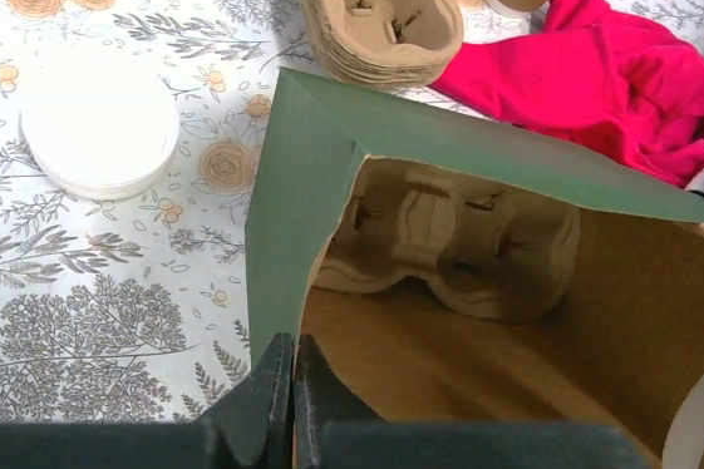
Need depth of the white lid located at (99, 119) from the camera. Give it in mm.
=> Its depth is about 337 mm.
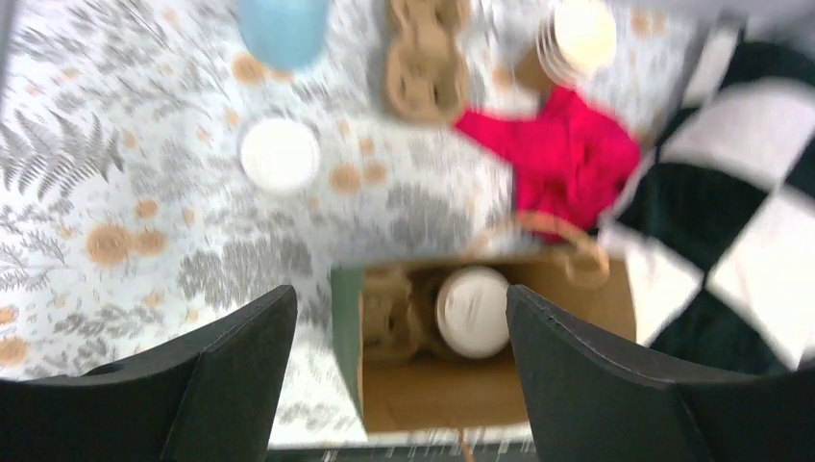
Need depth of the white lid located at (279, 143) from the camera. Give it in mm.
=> Its depth is about 501 mm.
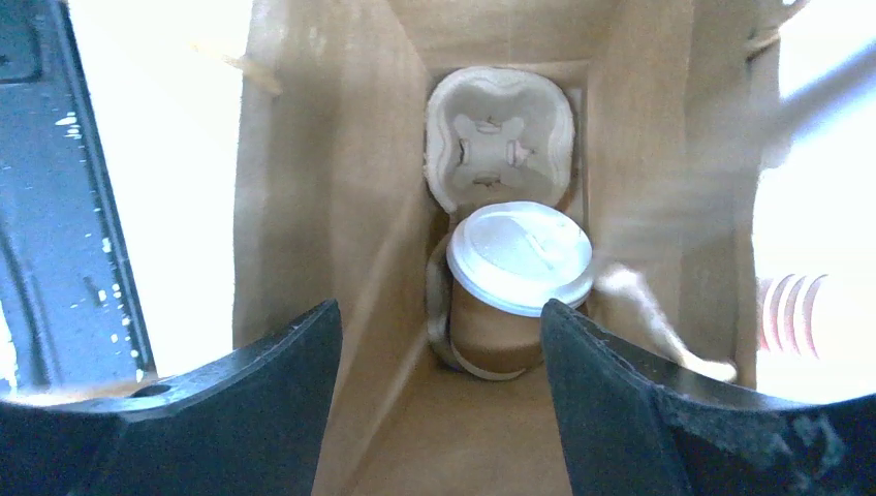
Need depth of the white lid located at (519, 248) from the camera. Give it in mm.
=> Its depth is about 264 mm.
